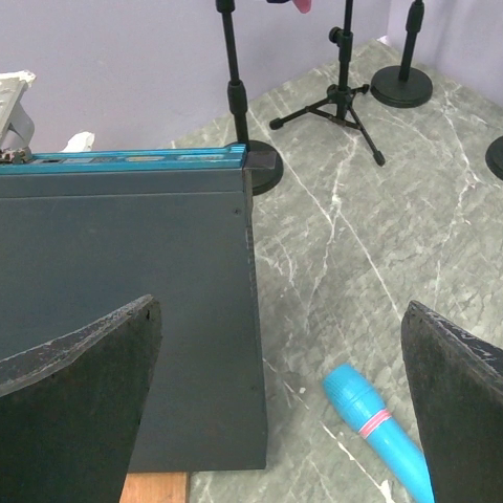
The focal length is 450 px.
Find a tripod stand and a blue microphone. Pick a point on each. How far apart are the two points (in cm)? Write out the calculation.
Tripod stand: at (339, 93), depth ≈ 69.5 cm
Blue microphone: at (357, 402), depth ≈ 44.1 cm
Difference across the image ≈ 39.2 cm
Depth difference = 69.5 − 44.1 = 25.4 cm
Distance = √(difference across the image² + depth difference²) = √(39.2² + 25.4²) = 46.7 cm
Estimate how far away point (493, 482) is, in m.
0.080
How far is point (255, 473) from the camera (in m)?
0.443
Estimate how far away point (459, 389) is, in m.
0.096
